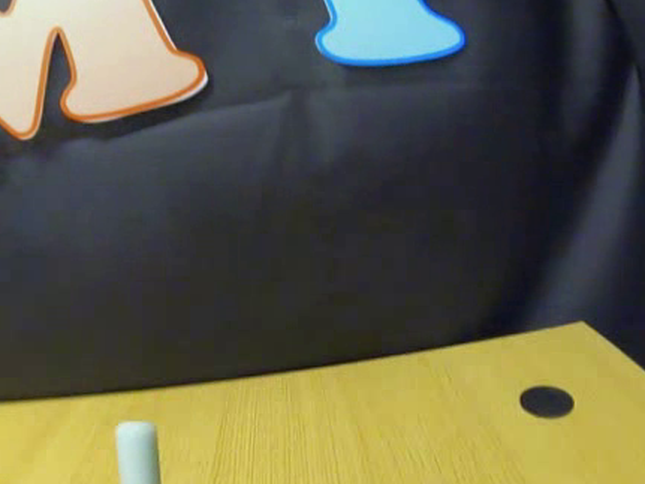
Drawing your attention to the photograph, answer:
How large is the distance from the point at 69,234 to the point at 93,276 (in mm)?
60

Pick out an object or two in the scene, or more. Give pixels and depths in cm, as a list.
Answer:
- toothbrush handle [138, 481]: 11.6 cm

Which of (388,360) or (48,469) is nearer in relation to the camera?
(48,469)

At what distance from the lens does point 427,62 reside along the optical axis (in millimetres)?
487

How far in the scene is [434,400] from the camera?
0.446 m

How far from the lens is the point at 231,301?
51.0 cm

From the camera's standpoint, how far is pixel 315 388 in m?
0.491

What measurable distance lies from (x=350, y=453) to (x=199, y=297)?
24.7 cm

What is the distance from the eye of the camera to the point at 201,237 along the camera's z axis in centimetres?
48.9

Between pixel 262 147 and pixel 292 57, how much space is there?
4.55 inches

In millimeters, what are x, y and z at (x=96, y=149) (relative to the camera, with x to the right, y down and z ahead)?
(-222, -117, 449)

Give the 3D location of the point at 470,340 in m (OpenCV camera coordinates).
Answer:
(0.193, 0.126, 0.575)

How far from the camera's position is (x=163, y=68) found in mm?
446

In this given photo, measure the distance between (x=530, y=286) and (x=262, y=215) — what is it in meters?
0.350

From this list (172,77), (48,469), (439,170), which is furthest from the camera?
(439,170)

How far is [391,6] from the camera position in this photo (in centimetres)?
47.2

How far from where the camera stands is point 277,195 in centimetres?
49.3

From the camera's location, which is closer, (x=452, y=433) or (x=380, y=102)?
(x=452, y=433)
